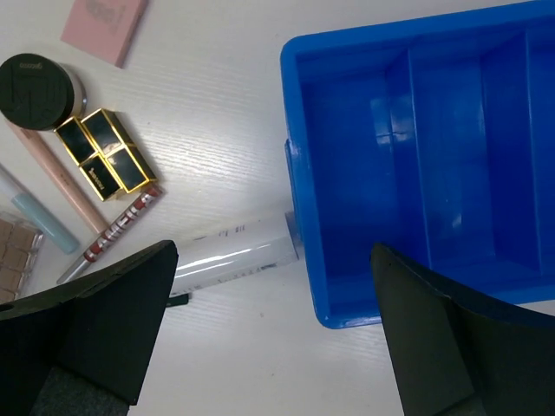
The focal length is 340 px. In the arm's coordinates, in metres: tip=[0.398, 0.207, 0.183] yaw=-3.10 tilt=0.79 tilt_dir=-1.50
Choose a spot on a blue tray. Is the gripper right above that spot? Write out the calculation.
Blue tray: at (465, 182)
Going straight down, the gripper lands at: (285, 215)
Offset right in the picture ≈ 0.161 m
Offset up in the picture ≈ 0.027 m
Picture right, in the arm's axes = (cos(yaw), sin(yaw)) = (cos(-3.10), sin(-3.10)) = (-0.999, -0.042)
Picture up, in the arm's axes = (-sin(yaw), cos(yaw)) = (0.042, -0.999)
Move = offset right * picture right + offset up * picture up = 0.161 * (-0.999, -0.042) + 0.027 * (0.042, -0.999) = (-0.160, -0.034) m
New position = tip + move = (0.398, 0.207) + (-0.160, -0.034) = (0.238, 0.173) m
Length of the move = sqrt((-0.160)^2 + (-0.034)^2) = 0.164 m
Lined up (within 0.02 m)? 0.164 >= 0.02, so no
